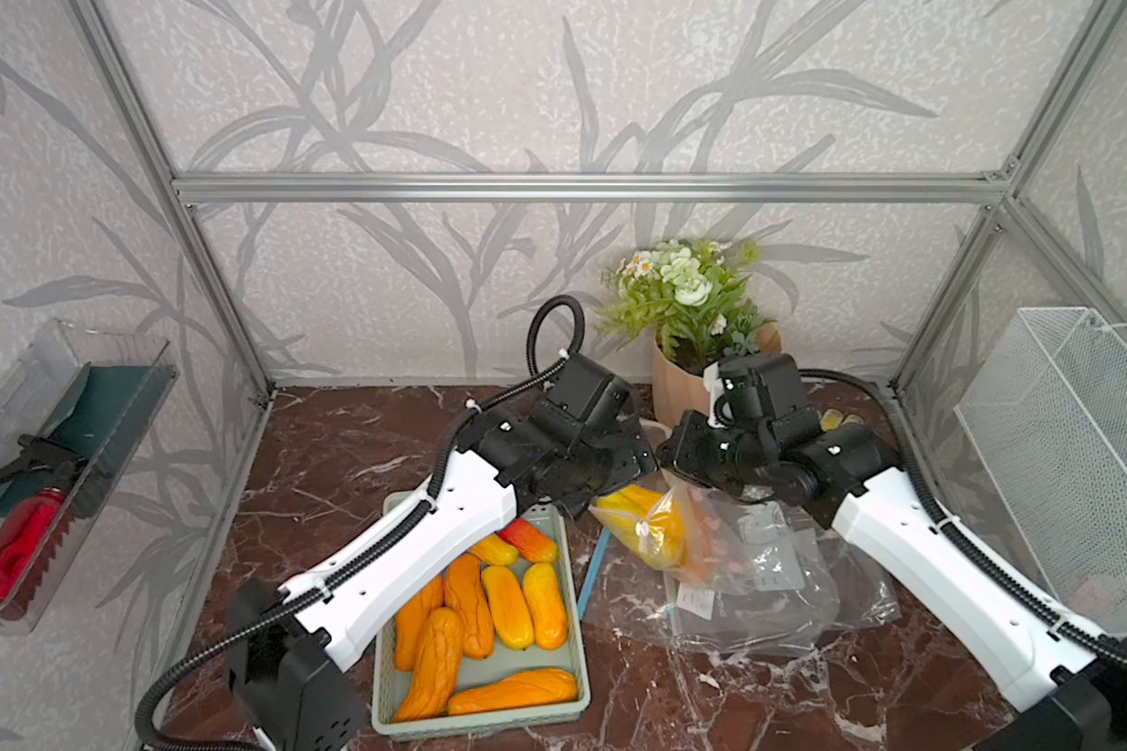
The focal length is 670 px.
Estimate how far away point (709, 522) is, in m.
0.951
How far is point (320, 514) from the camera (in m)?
1.054
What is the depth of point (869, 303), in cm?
114.9
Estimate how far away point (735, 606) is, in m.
0.955
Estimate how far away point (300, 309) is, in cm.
114.5
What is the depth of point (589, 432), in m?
0.606
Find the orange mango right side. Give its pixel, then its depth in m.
(538, 583), 0.919 m
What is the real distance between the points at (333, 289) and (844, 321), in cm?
88.2
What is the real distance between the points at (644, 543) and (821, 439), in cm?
23.5
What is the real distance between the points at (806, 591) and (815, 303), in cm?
49.8
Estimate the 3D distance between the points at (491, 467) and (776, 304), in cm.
80.1
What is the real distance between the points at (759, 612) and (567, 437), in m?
0.515
